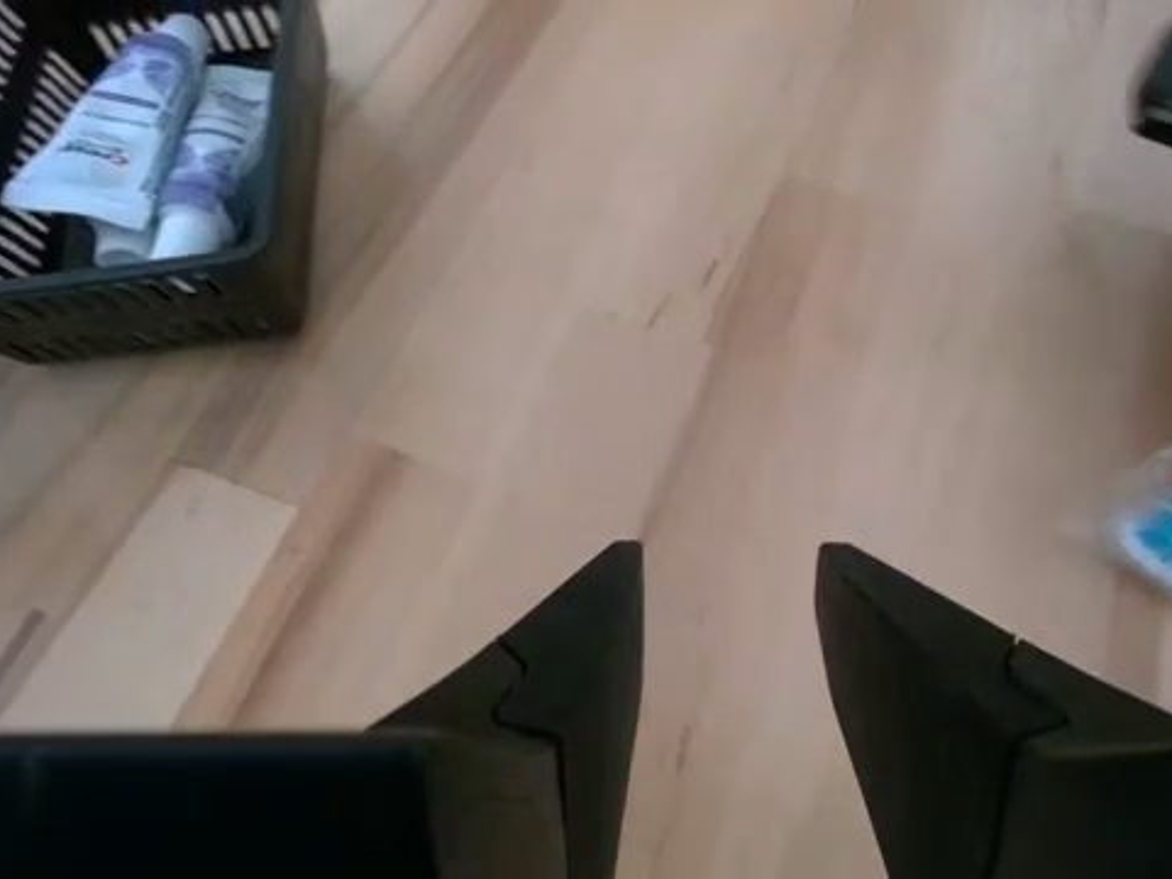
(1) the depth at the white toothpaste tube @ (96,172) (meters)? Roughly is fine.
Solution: 0.24m
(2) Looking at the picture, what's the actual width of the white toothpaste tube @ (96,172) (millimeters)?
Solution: 35mm
